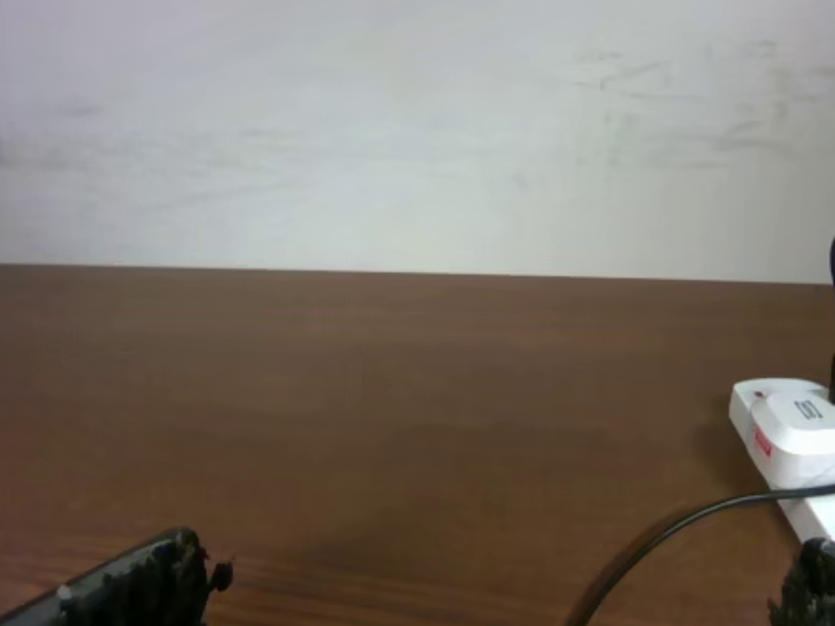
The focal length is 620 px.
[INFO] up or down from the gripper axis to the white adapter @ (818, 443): Down
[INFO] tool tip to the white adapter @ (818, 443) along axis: 18.6 centimetres
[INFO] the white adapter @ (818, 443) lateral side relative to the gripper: Right
